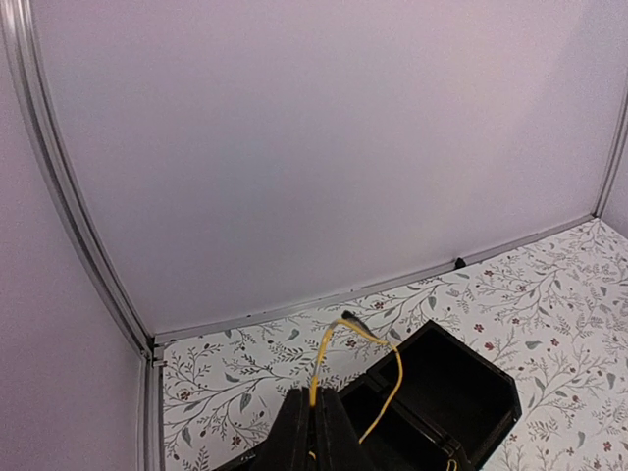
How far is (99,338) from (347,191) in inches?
16.63

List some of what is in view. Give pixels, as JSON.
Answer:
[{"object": "yellow cable", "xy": [313, 391]}]

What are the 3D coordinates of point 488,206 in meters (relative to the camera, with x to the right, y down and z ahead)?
(0.348, -0.048, 0.594)

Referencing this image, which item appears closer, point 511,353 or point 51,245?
point 51,245

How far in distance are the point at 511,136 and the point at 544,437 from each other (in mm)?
495

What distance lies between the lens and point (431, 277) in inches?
23.38

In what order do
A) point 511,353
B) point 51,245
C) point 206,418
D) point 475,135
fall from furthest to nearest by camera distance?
1. point 475,135
2. point 511,353
3. point 206,418
4. point 51,245

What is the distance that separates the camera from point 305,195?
18.71 inches

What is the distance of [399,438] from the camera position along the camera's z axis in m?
0.330

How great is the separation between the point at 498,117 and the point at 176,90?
1.648ft

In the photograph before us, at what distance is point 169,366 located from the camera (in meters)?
0.463

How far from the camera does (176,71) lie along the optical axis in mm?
338

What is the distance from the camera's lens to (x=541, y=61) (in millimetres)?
449

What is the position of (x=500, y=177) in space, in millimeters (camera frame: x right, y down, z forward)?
(363, -103, 564)

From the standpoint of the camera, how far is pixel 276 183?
45.2 centimetres

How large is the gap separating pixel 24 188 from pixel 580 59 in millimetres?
941

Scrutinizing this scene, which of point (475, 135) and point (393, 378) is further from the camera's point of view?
point (475, 135)

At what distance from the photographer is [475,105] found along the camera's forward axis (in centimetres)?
46.6
